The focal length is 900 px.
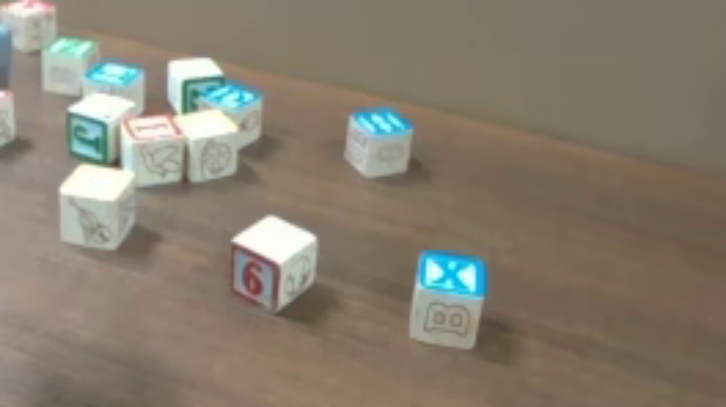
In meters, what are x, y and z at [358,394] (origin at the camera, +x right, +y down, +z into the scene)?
(-0.002, 0.079, 0.384)

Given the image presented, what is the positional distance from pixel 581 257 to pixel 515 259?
0.039 metres

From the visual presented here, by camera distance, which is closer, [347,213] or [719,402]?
[719,402]

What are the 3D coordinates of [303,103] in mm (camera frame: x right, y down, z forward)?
(-42, -72, 629)

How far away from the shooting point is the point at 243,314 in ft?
1.378

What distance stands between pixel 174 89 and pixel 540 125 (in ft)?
0.838

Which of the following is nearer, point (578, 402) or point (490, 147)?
point (578, 402)

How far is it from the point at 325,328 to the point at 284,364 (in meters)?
0.033

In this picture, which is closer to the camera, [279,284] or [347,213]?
[279,284]

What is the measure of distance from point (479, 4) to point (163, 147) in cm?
24.3

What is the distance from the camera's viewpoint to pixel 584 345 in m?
0.430

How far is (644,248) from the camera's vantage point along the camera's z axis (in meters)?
0.511

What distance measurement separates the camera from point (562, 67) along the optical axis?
1.997 feet

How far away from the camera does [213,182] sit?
20.44 inches

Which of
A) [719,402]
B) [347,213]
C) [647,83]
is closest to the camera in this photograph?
[719,402]

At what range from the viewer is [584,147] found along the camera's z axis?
616 millimetres

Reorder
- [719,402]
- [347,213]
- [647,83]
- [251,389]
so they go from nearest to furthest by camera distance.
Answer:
1. [251,389]
2. [719,402]
3. [347,213]
4. [647,83]

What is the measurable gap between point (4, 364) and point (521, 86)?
39.0 centimetres

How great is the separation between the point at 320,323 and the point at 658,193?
26.3 cm

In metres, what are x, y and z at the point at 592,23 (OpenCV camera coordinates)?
(0.153, -0.120, 0.589)

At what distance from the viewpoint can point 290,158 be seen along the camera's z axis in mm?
557

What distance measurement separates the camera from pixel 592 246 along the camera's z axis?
1.663 feet

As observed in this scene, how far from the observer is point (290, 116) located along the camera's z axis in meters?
0.608
